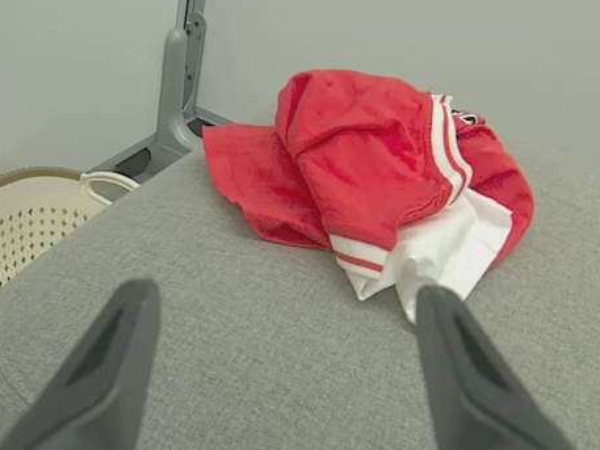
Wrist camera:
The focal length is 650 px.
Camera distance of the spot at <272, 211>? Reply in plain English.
Approximately 375 mm.

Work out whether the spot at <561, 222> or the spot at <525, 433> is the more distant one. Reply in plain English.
The more distant is the spot at <561, 222>.

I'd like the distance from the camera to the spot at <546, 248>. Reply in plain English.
Roughly 426 mm.

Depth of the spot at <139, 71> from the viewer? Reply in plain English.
Approximately 954 mm.

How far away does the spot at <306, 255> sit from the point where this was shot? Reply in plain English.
Roughly 371 mm from the viewpoint.

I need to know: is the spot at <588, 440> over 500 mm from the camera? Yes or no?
no

